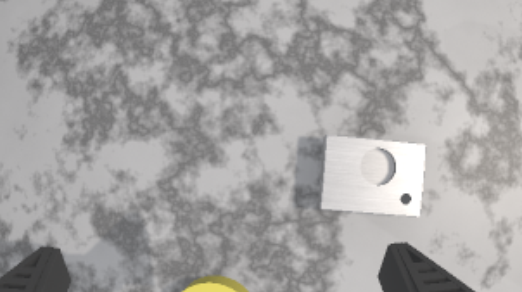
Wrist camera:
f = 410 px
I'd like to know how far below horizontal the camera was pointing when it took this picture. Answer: 85 degrees.
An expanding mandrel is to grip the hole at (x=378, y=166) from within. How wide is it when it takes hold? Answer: 1 inch.
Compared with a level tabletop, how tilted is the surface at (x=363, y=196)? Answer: 0 degrees.
